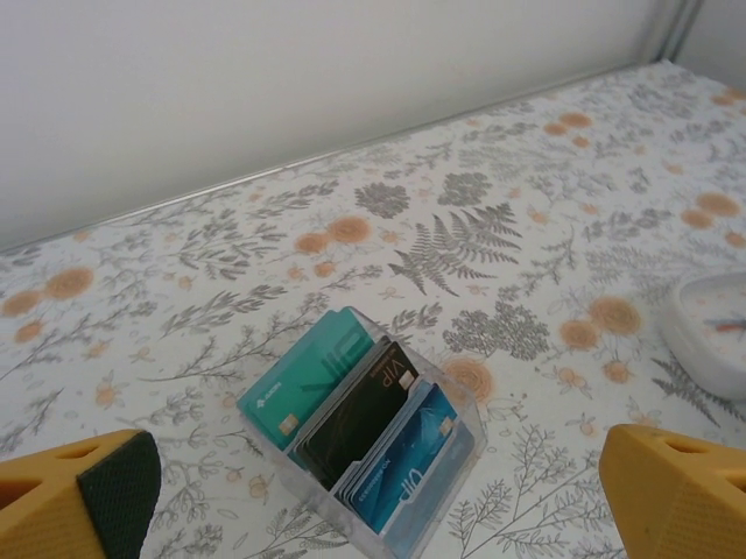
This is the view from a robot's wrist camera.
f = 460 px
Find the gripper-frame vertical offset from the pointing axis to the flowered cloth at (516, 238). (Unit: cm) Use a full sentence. The TCP, moving up or down in the end effector's frame to center on the flowered cloth at (516, 238), needs to go 8.4 centimetres down.
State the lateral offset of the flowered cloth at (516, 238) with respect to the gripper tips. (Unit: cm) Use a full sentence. The sideways correction needed to align the end effector with the flowered cloth at (516, 238) is 14.0 centimetres right.
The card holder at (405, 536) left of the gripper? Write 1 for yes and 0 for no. 0
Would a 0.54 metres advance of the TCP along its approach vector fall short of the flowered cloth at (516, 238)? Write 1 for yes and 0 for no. 0
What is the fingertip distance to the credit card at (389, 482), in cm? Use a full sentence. The distance separating the credit card at (389, 482) from the fingertips is 18.3 centimetres.
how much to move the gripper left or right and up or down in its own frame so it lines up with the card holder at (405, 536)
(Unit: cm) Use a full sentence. To center the card holder at (405, 536) on the tool axis, the gripper moves 1.8 centimetres right and 16.8 centimetres down.
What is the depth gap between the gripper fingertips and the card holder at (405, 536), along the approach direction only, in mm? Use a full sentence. The forward distance from the fingertips along the approach axis to the card holder at (405, 536) is 100 millimetres.
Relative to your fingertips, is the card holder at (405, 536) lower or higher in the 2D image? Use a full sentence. In the 2D image, the card holder at (405, 536) appears lower than the fingertips.
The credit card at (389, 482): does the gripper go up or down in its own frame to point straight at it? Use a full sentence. In the tool frame, pointing straight at the credit card at (389, 482) requires the gripper to move down.
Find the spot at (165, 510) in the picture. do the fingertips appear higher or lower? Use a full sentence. In the picture, the fingertips appear higher than the spot at (165, 510).
